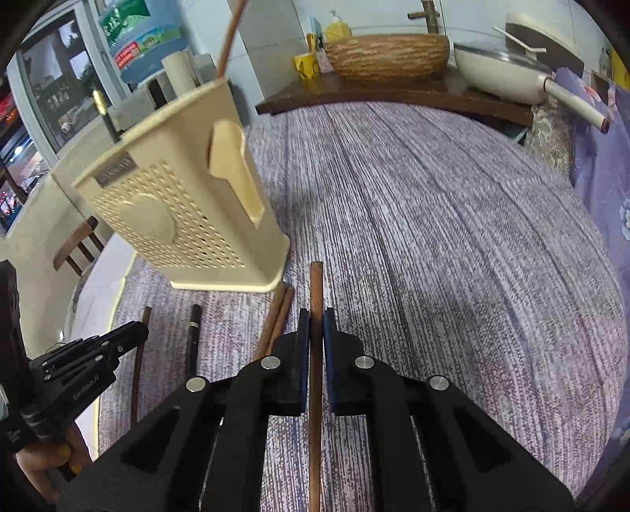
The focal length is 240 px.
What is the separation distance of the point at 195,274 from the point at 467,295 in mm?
224

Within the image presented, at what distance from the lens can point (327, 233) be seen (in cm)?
22.1

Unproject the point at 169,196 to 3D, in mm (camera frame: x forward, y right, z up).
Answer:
(117, -83, 33)

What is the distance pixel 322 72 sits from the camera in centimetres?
75.3

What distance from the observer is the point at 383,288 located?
0.17m

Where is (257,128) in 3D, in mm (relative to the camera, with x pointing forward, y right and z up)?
(456, -124, 267)

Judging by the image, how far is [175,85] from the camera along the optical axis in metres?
0.48

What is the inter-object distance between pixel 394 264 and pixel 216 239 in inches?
5.23

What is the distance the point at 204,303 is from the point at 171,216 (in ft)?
0.34

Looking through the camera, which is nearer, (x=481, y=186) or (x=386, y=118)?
(x=481, y=186)

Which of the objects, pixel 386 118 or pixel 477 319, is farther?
pixel 386 118

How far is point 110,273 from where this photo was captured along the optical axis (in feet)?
0.94

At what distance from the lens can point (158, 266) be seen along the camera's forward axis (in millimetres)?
200

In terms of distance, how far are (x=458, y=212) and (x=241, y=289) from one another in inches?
8.32

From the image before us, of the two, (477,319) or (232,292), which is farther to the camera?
(232,292)

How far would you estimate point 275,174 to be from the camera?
31.0 centimetres

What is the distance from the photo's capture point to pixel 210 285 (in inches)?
8.30
